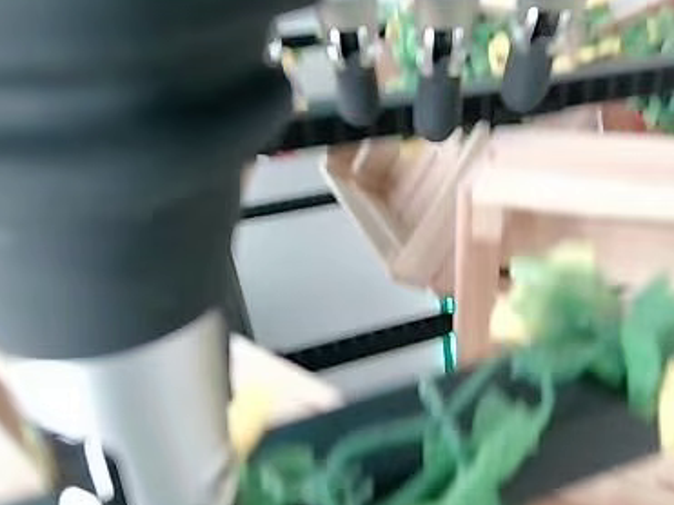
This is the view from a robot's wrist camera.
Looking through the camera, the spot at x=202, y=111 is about 5.8 centimetres away.
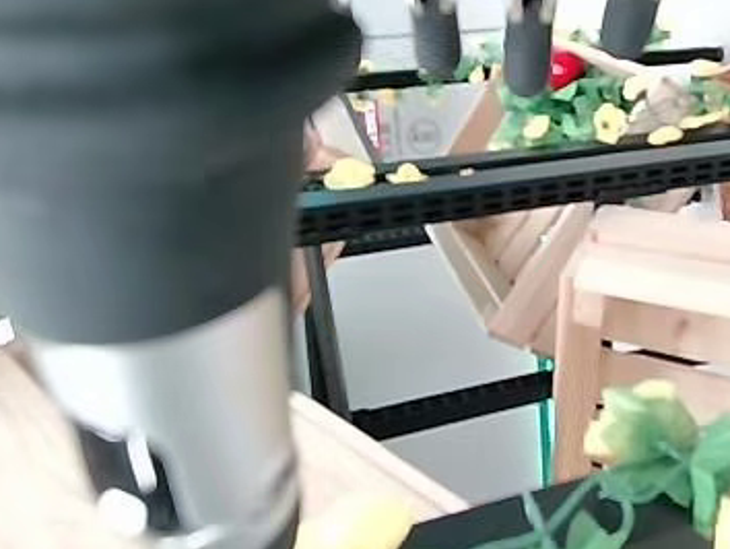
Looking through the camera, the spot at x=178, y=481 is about 8.5 centimetres away.
